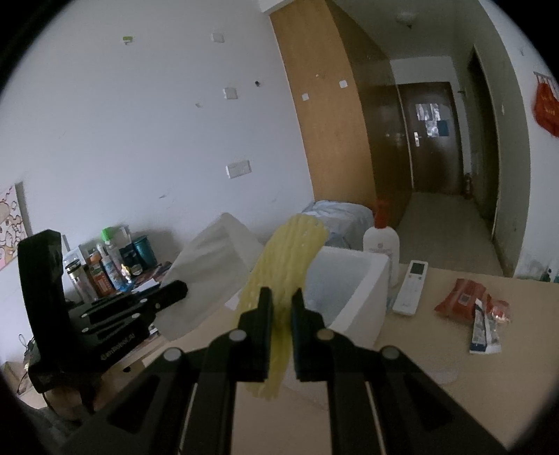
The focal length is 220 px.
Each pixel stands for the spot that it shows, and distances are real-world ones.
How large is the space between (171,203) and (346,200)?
1.322 m

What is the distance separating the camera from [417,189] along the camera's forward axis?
3202mm

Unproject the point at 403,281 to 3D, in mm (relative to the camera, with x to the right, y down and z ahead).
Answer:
(270, 95, 406)

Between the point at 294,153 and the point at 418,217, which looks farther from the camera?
the point at 418,217

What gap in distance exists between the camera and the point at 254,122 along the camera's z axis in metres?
1.302

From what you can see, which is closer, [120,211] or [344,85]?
[120,211]

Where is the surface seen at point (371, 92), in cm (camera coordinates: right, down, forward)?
(80.8, -128.6, 144.1)

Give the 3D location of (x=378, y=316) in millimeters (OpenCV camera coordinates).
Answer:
(142, 113, 272)

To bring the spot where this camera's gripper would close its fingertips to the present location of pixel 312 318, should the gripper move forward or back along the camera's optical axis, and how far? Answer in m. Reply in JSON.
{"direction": "back", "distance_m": 0.044}

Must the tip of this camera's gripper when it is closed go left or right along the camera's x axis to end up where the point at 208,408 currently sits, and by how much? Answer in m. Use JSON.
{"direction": "left", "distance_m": 0.019}

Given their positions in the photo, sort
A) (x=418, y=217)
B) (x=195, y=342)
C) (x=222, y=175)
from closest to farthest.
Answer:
(x=195, y=342) → (x=222, y=175) → (x=418, y=217)

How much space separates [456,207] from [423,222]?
2.915ft

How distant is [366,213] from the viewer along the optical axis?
4.953 ft

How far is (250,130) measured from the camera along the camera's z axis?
1.291 m

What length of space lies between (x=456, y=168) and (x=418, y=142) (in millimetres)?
812

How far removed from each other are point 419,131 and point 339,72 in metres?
2.517

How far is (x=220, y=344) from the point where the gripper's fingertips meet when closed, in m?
0.067

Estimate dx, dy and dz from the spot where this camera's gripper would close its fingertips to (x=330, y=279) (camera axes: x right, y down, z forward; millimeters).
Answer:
(79, 29, 201)

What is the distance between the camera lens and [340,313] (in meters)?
0.199

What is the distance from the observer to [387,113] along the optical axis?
72.30 inches

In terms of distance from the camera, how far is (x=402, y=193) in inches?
94.51

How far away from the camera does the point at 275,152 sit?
1.479 meters

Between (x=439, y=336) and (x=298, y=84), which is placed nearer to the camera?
(x=439, y=336)

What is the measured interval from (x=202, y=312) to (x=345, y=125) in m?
1.625

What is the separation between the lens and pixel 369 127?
1361 mm

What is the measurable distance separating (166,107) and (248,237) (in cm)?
110.5

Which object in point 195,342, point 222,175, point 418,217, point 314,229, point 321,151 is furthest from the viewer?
point 418,217
